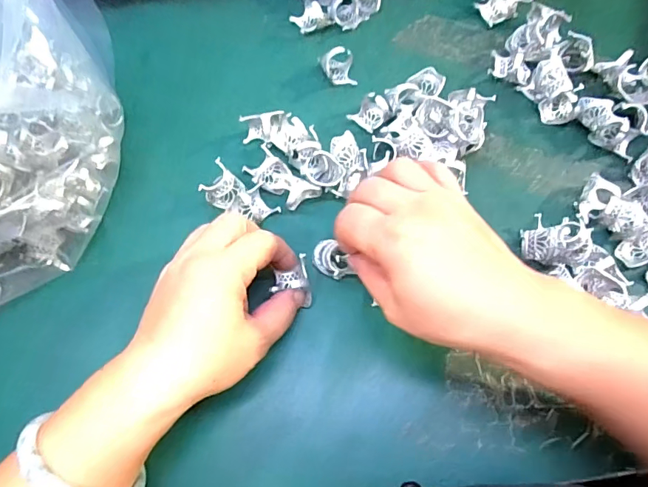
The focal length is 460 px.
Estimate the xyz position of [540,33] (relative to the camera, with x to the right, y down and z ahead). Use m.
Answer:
(0.171, -0.166, 0.365)

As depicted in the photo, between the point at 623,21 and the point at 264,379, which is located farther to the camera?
the point at 623,21

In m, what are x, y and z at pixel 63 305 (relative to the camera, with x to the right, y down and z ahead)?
(-0.179, 0.042, 0.317)

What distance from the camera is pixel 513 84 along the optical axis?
372 mm

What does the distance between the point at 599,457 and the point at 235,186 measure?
0.291m

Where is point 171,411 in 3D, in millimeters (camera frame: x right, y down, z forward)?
(-78, 86, 236)

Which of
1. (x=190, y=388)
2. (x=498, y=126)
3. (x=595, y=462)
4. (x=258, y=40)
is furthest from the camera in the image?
(x=258, y=40)

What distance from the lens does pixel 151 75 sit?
1.284ft

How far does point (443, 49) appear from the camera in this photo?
1.297ft

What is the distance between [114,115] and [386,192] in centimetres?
23.5

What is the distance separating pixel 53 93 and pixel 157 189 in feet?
0.297

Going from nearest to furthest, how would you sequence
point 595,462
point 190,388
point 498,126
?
1. point 190,388
2. point 595,462
3. point 498,126

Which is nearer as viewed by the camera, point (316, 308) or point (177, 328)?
point (177, 328)

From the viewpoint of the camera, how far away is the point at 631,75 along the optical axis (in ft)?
1.212

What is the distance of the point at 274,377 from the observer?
0.291m

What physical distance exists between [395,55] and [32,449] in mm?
371

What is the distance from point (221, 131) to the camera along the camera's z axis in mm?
373

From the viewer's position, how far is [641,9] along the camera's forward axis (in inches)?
15.87

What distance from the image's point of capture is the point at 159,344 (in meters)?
0.242

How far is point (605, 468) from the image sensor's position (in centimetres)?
27.5

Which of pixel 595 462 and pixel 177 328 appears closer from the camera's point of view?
pixel 177 328

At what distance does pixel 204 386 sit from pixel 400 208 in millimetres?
138

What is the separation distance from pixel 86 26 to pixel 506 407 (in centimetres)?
42.5
